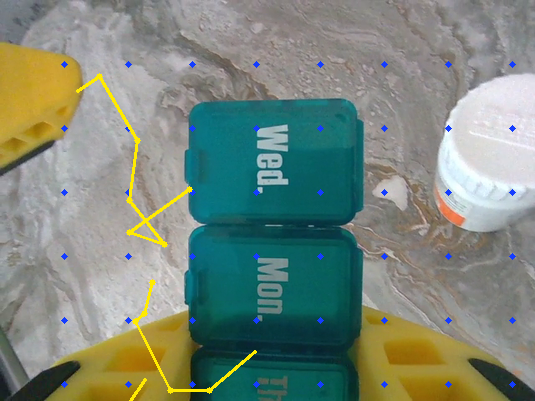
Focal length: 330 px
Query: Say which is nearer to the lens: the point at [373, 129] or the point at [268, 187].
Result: point at [268, 187]
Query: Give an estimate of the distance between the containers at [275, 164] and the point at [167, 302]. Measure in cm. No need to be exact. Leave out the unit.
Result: 21
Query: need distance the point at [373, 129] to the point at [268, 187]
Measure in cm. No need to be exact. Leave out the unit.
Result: 16
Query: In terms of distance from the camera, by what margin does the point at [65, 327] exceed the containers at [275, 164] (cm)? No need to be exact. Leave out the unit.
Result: 21
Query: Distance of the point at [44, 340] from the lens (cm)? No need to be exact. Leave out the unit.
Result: 29
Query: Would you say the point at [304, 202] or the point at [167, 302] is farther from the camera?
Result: point at [167, 302]
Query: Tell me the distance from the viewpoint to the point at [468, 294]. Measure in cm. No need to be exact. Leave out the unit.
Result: 17
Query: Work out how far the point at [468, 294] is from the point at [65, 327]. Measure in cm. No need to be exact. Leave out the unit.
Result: 31
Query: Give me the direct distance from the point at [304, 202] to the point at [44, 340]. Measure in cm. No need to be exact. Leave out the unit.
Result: 32
